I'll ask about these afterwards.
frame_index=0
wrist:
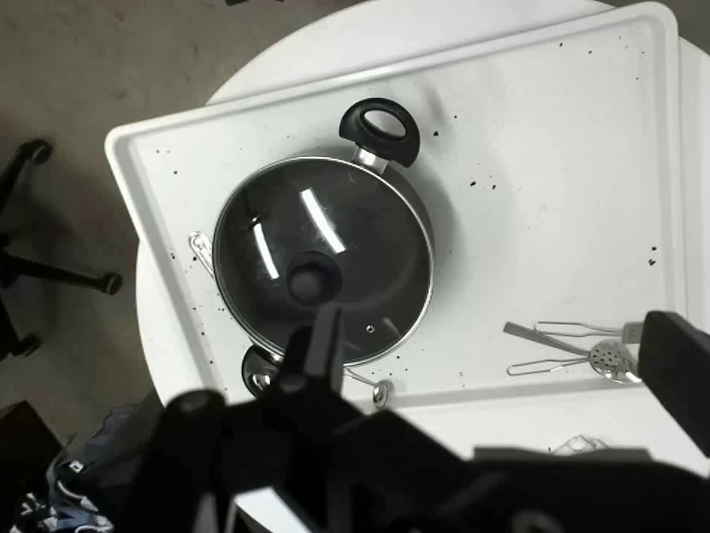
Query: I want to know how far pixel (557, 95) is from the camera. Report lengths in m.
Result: 0.574
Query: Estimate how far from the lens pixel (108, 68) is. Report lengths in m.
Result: 1.456
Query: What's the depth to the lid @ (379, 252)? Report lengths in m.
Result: 0.684
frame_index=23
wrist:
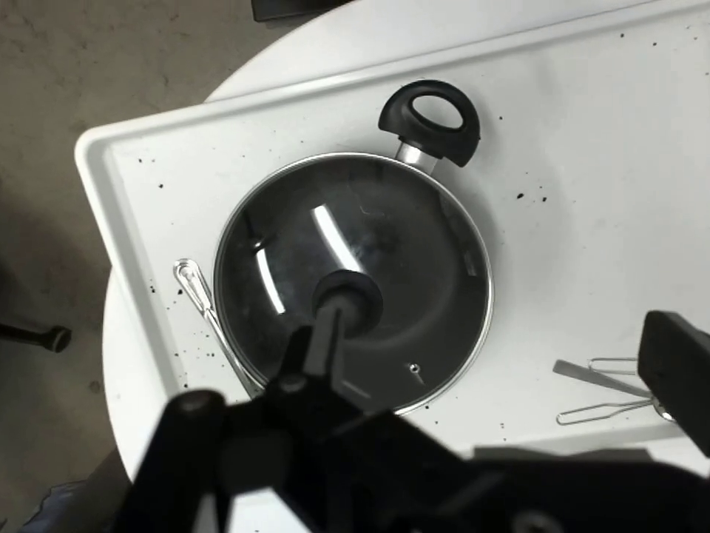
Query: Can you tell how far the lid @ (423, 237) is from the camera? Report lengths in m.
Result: 0.547
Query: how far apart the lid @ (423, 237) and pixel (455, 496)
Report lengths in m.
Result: 0.475
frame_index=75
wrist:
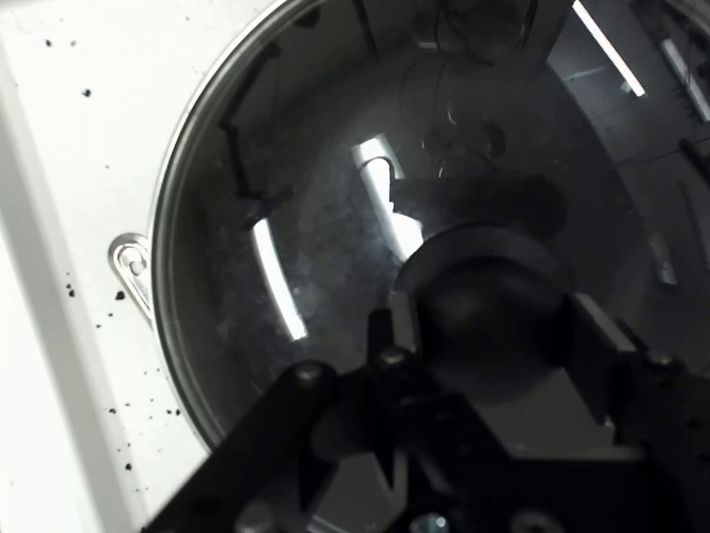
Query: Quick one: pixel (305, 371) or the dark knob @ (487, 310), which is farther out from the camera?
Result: dark knob @ (487, 310)
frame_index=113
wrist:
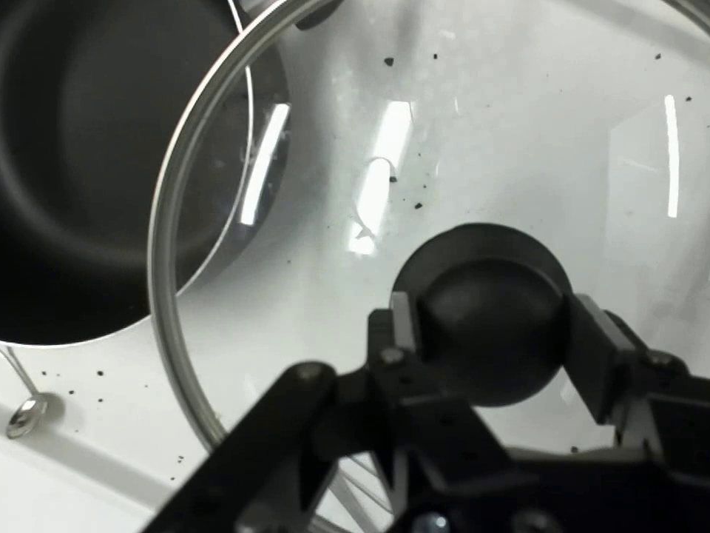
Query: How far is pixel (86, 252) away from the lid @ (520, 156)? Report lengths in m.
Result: 0.297
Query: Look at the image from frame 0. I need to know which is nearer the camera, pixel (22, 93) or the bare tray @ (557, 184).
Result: bare tray @ (557, 184)
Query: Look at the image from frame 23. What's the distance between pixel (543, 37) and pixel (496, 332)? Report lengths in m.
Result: 0.300
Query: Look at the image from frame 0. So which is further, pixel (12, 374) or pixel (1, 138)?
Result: pixel (12, 374)
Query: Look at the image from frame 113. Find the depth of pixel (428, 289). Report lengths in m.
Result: 0.157
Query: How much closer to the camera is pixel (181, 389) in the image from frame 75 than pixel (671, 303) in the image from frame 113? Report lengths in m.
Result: 0.113
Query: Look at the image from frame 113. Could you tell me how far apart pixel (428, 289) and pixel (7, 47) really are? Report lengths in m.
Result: 0.360
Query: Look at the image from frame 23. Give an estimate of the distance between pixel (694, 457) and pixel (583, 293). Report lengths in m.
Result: 0.237
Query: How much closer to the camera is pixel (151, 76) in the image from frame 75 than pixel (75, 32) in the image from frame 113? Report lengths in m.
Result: 0.057
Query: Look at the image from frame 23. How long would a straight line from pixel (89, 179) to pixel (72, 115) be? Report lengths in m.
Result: 0.912
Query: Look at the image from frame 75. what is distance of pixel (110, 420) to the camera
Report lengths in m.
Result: 0.365
